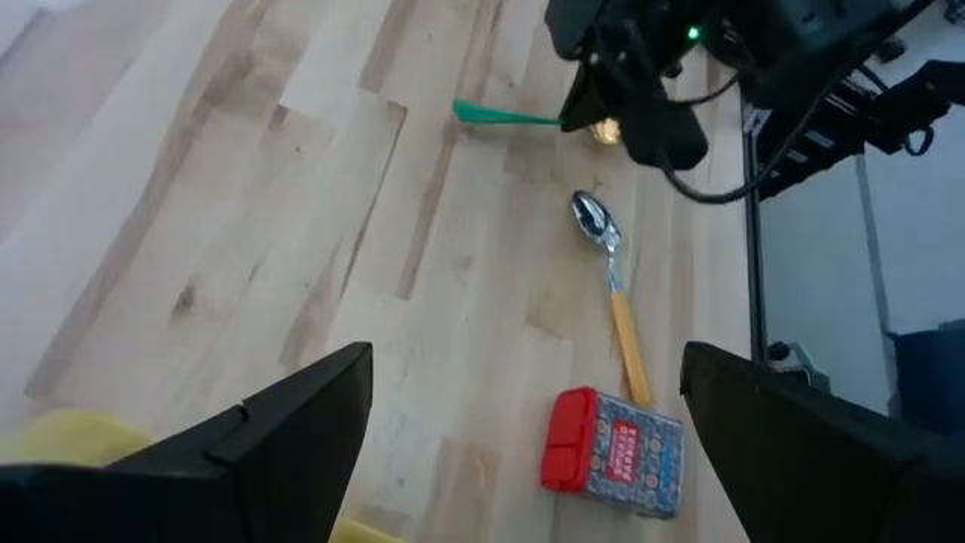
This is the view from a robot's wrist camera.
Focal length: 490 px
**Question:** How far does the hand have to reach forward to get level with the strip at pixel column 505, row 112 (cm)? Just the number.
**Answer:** 34.5

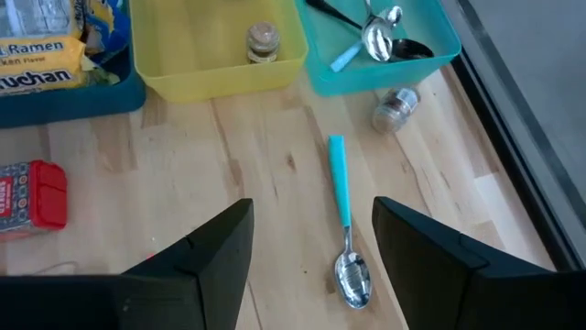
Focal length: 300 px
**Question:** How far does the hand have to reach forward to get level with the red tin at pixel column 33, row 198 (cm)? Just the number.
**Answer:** 14.4

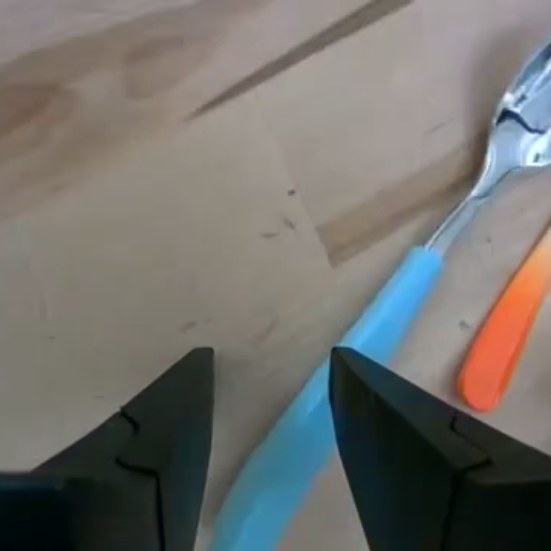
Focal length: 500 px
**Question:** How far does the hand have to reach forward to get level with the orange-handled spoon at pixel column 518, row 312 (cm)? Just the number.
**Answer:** 2.2

